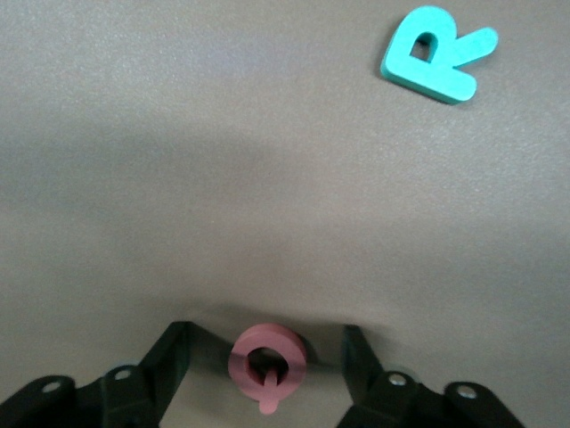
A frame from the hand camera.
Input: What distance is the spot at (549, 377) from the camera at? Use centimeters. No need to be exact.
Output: About 15 cm from the camera.
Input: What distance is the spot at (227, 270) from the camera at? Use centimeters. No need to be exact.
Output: That's 14 cm.
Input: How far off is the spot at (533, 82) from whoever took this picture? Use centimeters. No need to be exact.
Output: The depth is 13 cm.
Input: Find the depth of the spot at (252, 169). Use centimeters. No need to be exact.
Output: It's 14 cm away.
